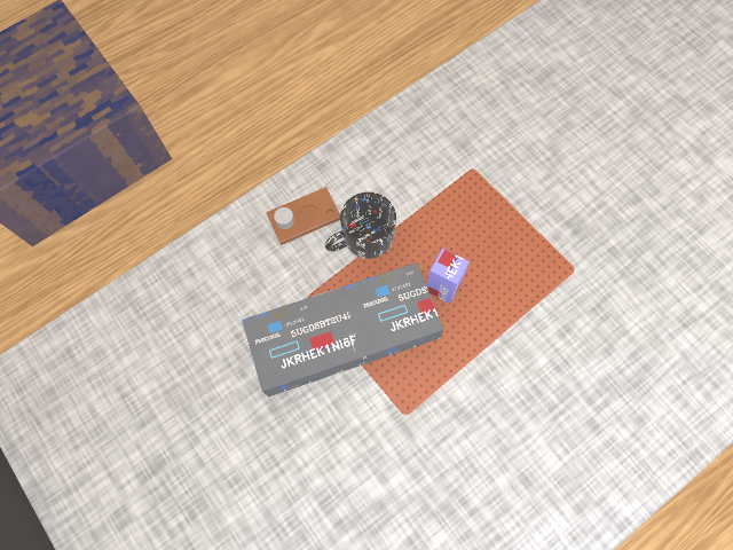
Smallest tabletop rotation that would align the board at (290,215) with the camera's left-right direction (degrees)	25
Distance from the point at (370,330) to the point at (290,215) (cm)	20.9
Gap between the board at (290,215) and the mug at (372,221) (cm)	1.1
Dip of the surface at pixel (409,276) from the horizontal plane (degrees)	0
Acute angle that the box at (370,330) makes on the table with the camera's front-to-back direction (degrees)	74
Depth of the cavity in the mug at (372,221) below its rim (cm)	6.1
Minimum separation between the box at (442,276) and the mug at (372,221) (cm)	7.3
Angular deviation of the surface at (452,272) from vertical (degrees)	90
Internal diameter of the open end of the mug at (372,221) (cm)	6.9
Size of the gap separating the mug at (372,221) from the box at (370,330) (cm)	4.0
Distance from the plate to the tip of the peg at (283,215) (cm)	1.7
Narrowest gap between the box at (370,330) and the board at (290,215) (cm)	10.6
